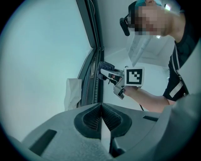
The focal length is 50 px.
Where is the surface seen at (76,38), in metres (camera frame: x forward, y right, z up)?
(0.230, -0.152, 0.264)

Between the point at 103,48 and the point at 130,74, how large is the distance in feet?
1.401

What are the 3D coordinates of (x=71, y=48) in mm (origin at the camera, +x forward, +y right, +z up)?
(213, -166, 178)

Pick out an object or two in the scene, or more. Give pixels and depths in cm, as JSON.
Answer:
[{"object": "cloth", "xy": [105, 66], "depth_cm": 22.7}]

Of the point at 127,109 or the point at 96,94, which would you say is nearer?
the point at 127,109

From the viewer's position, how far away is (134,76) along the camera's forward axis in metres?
0.128

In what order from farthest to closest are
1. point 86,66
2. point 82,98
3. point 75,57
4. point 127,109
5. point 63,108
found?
point 86,66 > point 82,98 > point 75,57 > point 63,108 > point 127,109

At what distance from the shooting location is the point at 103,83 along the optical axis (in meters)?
0.344

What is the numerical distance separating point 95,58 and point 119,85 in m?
0.321

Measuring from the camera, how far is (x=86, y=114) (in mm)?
60

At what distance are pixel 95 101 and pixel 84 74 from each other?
19.0cm

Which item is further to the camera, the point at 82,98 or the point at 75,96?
the point at 82,98

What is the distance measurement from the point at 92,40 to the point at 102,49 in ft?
0.427

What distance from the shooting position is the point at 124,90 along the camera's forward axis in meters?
0.184

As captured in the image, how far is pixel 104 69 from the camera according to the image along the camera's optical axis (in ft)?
0.718

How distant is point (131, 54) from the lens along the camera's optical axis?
780 millimetres

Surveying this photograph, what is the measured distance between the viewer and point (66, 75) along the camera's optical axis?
0.220m

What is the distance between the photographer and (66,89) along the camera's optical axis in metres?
0.218
